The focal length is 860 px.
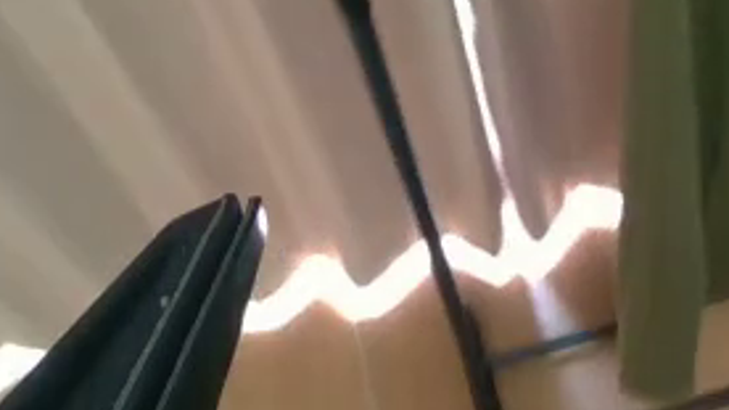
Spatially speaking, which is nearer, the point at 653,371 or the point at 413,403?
the point at 653,371

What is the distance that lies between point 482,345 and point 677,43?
74.1 centimetres

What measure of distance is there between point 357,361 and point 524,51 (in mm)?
543

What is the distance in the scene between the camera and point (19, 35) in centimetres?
100.0

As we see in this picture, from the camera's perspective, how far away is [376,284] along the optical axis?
1.42m

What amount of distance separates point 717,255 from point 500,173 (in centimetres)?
45.5

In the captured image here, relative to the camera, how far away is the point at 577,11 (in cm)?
109.3

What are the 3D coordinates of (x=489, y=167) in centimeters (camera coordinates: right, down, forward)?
(19.0, -5.5, 128.4)

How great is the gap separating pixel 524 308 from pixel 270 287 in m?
0.40

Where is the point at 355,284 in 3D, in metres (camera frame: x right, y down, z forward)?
(-0.012, 0.131, 1.423)

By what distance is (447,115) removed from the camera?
119.1 centimetres

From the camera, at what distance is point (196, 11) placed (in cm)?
100.7

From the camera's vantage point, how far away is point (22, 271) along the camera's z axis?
128.5cm

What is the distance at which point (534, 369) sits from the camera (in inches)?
49.71

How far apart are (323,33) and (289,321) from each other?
54.6 centimetres

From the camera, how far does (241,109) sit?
3.695ft

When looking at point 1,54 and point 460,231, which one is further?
point 460,231

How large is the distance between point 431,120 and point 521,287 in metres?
0.34

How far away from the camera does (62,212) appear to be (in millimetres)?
1204

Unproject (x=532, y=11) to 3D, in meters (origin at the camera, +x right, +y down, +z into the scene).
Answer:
(0.214, -0.244, 1.082)
